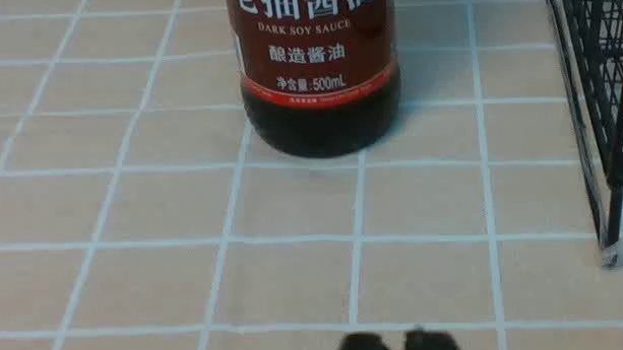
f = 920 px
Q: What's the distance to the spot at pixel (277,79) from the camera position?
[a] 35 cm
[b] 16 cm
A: a
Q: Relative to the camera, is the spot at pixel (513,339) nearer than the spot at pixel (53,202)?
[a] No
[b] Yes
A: b
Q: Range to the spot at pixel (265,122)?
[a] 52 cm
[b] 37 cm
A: b
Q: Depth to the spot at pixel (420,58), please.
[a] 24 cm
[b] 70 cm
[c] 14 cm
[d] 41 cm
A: d
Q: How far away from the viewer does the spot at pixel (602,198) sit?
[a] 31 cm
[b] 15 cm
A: a
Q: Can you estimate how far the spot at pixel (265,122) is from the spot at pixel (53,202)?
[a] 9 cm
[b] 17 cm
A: a
